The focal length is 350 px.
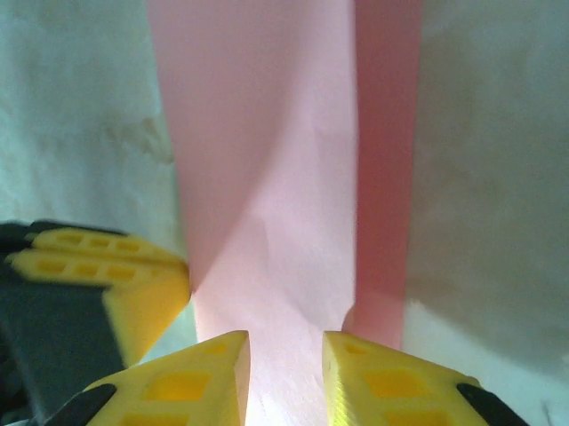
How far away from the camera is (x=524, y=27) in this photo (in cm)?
7.0

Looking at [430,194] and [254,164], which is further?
[254,164]

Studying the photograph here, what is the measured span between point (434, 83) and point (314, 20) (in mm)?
38

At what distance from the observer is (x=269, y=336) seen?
142 millimetres

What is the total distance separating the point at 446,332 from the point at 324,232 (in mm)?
45

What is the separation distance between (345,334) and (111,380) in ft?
0.172

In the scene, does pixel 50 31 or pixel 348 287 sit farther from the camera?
pixel 50 31

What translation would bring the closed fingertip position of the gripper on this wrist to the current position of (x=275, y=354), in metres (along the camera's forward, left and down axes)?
(0.049, 0.005, 0.021)

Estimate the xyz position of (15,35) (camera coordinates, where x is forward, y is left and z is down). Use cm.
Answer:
(21.7, 16.8, -11.3)

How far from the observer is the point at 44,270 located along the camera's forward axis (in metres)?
0.125

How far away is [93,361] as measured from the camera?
12.4cm

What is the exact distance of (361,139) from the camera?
9.7cm

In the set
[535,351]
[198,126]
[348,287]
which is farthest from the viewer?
[198,126]

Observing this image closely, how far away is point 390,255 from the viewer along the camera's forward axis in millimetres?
102

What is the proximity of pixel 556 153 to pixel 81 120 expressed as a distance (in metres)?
0.214

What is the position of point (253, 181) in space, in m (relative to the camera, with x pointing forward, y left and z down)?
(0.125, 0.011, -0.013)

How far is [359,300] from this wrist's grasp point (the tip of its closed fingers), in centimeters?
3.0

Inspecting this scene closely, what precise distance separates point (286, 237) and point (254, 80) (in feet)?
0.176

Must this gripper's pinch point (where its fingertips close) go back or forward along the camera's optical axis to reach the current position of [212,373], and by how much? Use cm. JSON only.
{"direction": "back", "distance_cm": 2.5}

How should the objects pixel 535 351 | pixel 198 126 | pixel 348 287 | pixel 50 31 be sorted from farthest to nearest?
1. pixel 50 31
2. pixel 198 126
3. pixel 348 287
4. pixel 535 351

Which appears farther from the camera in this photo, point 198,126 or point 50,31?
point 50,31

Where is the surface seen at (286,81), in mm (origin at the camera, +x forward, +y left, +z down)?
(106, -1, -41)

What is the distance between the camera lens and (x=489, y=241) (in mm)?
85

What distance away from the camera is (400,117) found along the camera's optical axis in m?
0.090

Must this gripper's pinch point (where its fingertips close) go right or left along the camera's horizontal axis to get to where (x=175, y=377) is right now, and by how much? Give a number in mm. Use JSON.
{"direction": "left", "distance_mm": 23}

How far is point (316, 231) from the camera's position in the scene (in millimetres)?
113

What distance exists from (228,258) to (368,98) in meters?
0.085
